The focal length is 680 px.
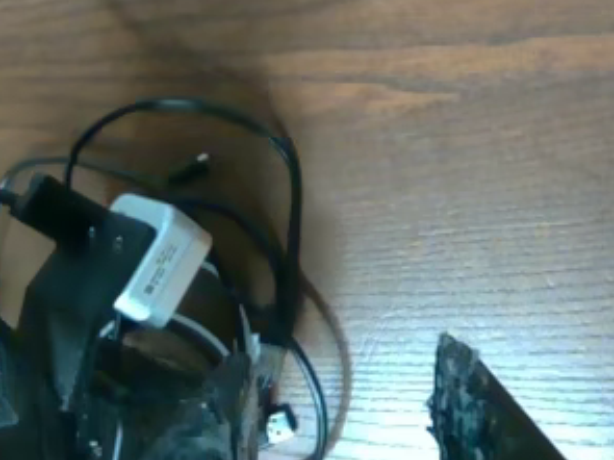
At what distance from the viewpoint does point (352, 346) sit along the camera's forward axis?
1.030 feet

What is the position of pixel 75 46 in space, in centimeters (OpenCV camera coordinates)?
(-12.6, -10.0, 36.5)

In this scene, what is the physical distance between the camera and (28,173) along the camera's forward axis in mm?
384

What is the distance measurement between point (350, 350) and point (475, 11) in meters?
0.161

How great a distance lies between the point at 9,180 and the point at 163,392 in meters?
0.201

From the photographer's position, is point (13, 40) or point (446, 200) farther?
point (13, 40)

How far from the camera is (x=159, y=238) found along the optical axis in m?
0.242

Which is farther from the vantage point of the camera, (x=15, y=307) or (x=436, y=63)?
(x=15, y=307)

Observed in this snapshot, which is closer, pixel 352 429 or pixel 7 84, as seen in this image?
pixel 352 429

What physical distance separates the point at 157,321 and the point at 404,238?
0.373ft

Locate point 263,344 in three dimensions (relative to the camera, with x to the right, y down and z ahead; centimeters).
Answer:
(-2.1, 5.4, 33.1)

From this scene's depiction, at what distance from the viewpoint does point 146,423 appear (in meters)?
0.233

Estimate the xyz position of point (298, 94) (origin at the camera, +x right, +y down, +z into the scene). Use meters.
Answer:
(-0.004, -0.064, 0.315)

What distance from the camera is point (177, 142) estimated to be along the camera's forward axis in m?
0.343

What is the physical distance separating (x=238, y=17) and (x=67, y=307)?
160 millimetres

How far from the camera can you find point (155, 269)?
24.3 cm

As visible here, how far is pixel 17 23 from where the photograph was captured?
0.381 meters

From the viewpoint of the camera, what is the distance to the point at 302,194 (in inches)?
12.51

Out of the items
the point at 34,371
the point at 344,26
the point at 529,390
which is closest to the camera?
the point at 34,371

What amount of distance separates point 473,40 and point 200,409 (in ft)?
0.775

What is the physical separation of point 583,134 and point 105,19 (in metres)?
0.248

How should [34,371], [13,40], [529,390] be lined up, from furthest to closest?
[13,40] > [529,390] > [34,371]

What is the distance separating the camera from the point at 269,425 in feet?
1.089
